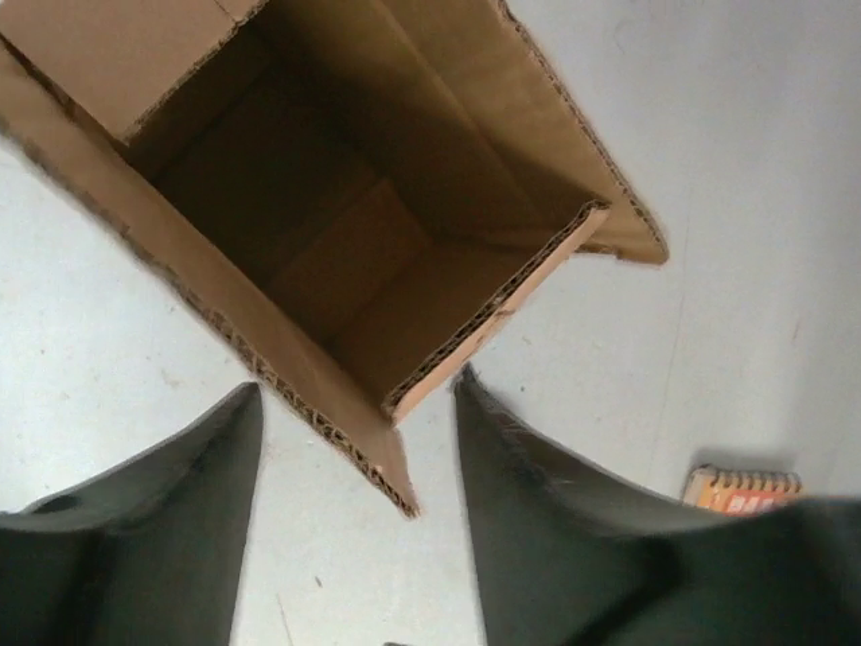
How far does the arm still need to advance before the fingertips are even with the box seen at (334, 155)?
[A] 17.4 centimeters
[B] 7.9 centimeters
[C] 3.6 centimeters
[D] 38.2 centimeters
A
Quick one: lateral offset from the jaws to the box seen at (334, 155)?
Left 1.4 centimeters.
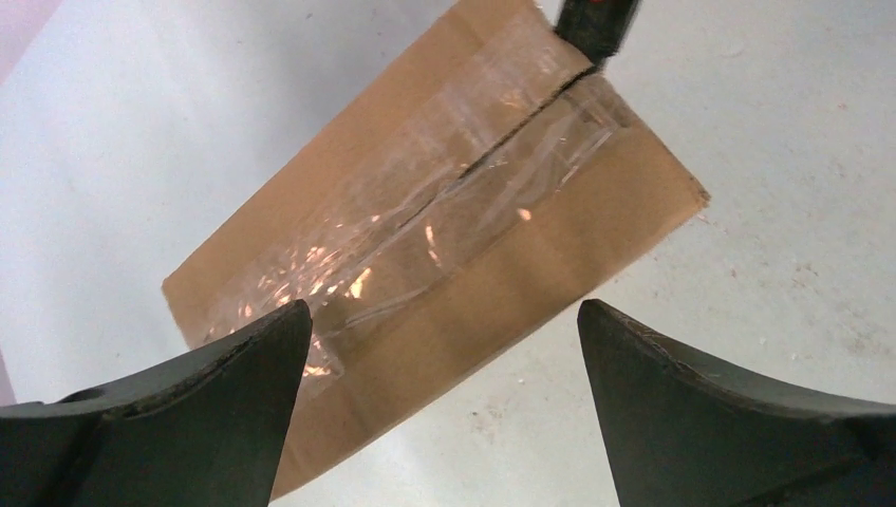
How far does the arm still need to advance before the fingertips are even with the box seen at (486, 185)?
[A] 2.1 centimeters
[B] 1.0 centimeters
A
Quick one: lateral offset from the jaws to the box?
Right 1.3 centimeters.
